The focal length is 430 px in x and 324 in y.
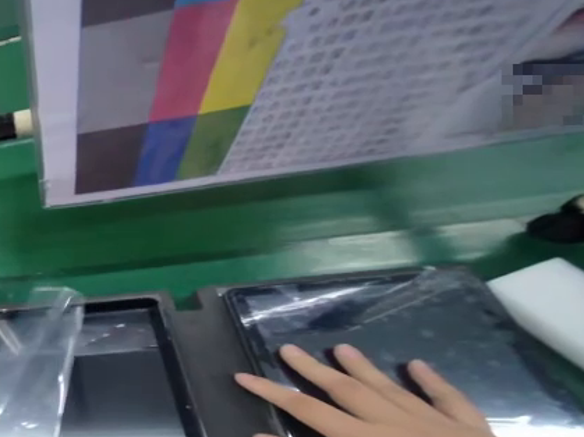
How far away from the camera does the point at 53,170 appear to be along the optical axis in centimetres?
25.9

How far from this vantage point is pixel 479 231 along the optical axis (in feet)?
1.947

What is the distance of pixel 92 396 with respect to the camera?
1.429m

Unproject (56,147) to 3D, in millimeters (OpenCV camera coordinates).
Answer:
(-102, -62, 246)

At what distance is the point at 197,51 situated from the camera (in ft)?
0.790

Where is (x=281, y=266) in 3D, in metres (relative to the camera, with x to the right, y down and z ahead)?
(0.007, 0.054, 0.507)

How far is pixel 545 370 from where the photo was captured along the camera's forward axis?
0.441 meters

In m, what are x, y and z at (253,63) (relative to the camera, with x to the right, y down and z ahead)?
(-0.016, -0.093, 0.264)

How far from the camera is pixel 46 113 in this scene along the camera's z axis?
8.89 inches

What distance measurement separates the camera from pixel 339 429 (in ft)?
1.075

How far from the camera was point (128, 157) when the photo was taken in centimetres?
27.8

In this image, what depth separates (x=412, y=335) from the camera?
0.425 meters
